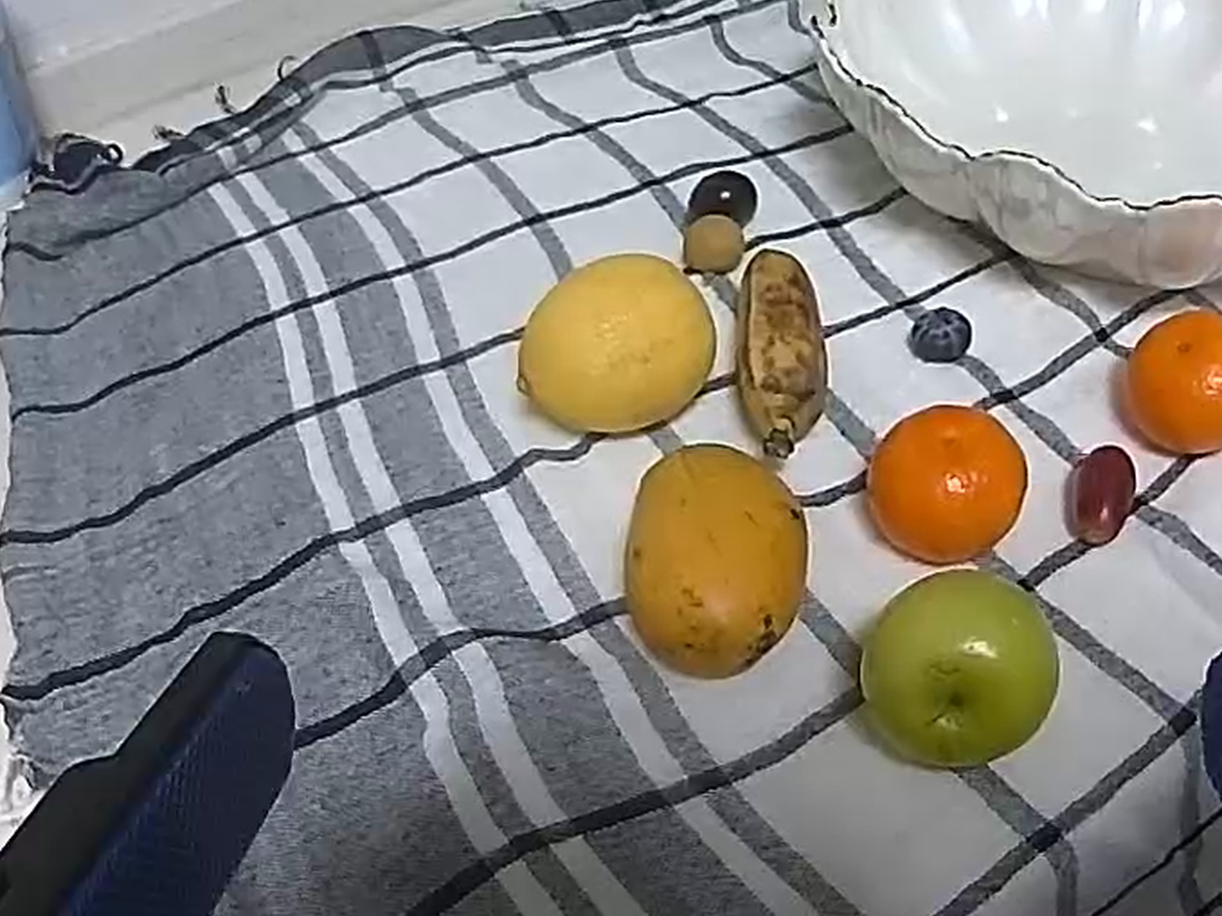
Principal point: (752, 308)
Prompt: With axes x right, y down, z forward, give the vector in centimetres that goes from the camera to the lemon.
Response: (-3.8, 0.5, 32.8)

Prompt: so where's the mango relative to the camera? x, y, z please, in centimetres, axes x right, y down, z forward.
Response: (-0.7, 5.9, 27.4)

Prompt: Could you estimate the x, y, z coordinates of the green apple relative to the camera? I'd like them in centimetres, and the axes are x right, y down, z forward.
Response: (4.9, 7.9, 24.3)

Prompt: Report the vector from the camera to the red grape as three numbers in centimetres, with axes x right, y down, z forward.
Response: (10.7, 5.1, 31.6)

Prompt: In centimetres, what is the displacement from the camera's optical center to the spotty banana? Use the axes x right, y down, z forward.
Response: (1.1, 0.9, 35.1)

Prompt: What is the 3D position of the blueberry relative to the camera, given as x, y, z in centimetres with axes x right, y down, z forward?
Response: (6.6, 0.3, 37.8)

